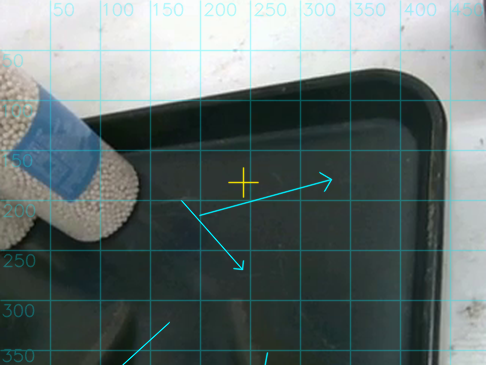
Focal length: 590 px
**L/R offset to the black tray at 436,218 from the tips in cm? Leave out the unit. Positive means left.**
-10.0

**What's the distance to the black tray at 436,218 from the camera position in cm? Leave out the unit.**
23.6

